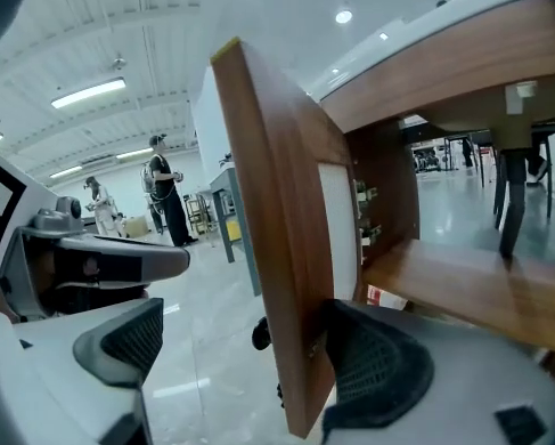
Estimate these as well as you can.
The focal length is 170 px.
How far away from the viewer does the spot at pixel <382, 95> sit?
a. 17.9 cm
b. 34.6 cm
a.

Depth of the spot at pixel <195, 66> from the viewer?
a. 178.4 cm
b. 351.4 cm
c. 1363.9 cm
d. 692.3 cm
a.

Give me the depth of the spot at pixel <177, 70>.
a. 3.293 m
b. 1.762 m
b.

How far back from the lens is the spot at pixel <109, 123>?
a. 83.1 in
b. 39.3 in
a.

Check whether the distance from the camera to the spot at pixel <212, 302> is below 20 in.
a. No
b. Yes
a.

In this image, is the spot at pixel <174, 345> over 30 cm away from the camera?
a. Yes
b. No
a.

